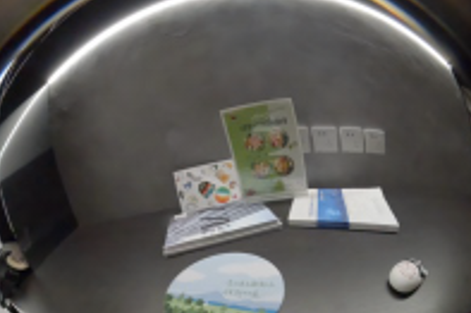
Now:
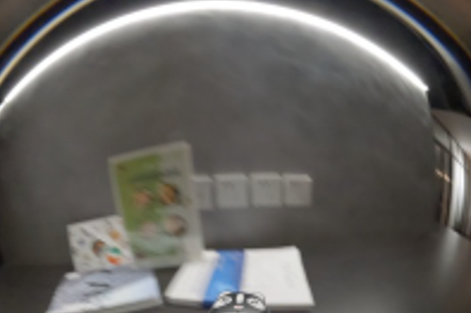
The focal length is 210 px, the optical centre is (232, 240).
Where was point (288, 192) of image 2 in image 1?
[367, 141]
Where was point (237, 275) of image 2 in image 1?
[340, 205]
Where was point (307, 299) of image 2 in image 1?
[394, 222]
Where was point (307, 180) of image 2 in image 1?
[380, 133]
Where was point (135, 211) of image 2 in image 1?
[247, 153]
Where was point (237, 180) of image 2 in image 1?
[328, 129]
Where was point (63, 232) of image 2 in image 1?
[163, 181]
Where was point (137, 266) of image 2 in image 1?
[246, 202]
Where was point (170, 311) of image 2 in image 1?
[288, 231]
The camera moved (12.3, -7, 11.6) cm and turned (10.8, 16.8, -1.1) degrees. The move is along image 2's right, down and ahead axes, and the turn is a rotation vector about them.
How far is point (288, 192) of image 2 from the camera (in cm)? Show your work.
Match in image 1: (367, 141)
Lens distortion: too large to triangulate
Estimated depth ≈ 60.1 cm
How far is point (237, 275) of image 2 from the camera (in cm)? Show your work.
Match in image 1: (340, 205)
Lens distortion: too large to triangulate
Estimated depth ≈ 48.0 cm
